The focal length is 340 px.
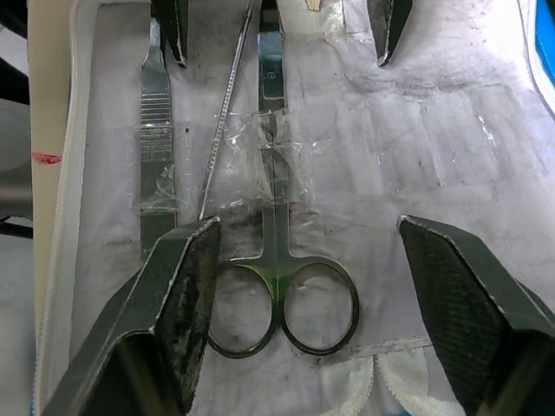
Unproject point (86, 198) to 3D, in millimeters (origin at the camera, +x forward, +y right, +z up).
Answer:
(108, -61, 2)

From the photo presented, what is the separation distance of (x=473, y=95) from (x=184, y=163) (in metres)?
0.108

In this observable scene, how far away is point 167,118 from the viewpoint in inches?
4.63

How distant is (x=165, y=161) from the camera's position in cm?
11.2

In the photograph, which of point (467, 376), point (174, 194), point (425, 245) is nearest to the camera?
point (467, 376)

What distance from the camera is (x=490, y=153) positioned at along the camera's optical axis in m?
0.119

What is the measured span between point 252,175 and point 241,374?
6.1 cm

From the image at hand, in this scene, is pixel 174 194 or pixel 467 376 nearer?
pixel 467 376

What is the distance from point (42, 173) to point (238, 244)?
6.9cm

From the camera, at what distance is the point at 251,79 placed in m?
0.126

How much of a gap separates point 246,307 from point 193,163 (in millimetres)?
49

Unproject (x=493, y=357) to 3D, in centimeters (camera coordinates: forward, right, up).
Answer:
(6.0, 3.9, -2.7)

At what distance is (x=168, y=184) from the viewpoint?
110 millimetres

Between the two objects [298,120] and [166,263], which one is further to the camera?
[298,120]

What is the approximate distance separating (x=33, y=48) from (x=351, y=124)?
11.9 centimetres

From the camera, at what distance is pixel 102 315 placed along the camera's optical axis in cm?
6.1

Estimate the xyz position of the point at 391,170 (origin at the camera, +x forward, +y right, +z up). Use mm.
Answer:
(115, 38, 12)

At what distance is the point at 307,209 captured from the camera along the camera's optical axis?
11.3 cm

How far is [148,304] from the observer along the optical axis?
0.197 feet

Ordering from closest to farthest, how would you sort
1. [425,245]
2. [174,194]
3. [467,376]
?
[467,376] < [425,245] < [174,194]

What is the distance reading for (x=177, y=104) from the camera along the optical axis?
12.0cm

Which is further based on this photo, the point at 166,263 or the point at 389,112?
the point at 389,112

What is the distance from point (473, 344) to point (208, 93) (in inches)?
4.29
